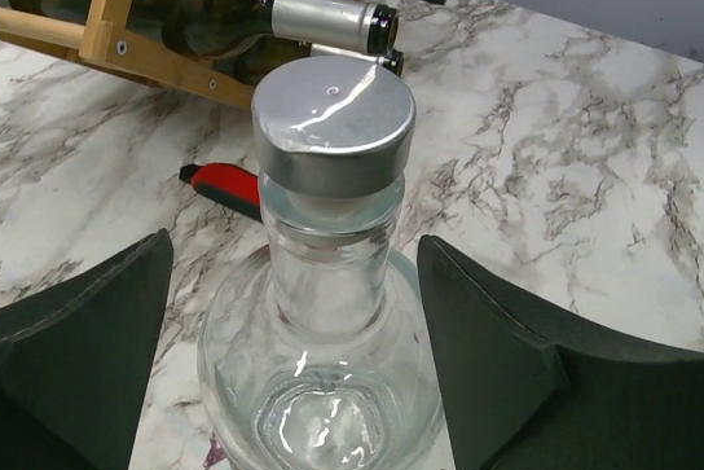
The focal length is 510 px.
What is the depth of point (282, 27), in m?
0.292
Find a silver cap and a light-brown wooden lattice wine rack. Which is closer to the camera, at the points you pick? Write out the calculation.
Silver cap: pixel (333, 115), depth ≈ 9.7 cm
Light-brown wooden lattice wine rack: pixel (100, 44), depth ≈ 25.6 cm
Comparison: 9.7 < 25.6
Closer to the camera: silver cap
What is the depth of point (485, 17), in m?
0.603
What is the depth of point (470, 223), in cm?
38.7
